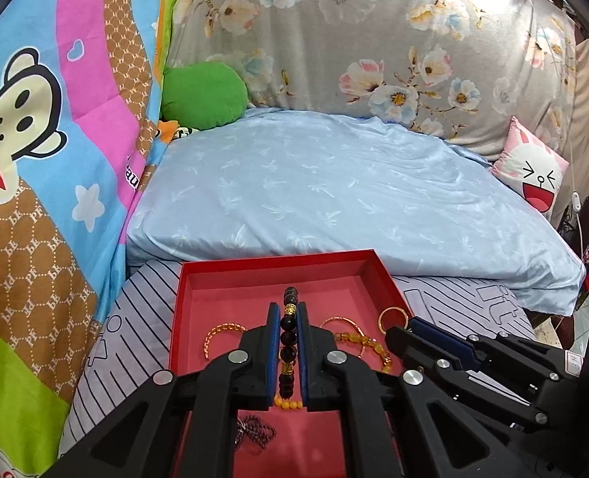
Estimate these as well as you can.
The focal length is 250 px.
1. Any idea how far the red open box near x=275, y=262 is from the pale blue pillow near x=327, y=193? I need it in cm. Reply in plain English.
Straight-line distance, the red open box near x=275, y=262 to the pale blue pillow near x=327, y=193: 20.4 cm.
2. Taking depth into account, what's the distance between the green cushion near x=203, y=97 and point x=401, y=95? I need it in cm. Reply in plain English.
Between the green cushion near x=203, y=97 and point x=401, y=95, the distance is 77.8 cm.
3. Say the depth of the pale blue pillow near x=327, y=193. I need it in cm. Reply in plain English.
Looking through the camera, the pale blue pillow near x=327, y=193 is about 44.2 cm away.
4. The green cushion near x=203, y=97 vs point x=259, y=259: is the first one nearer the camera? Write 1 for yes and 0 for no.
0
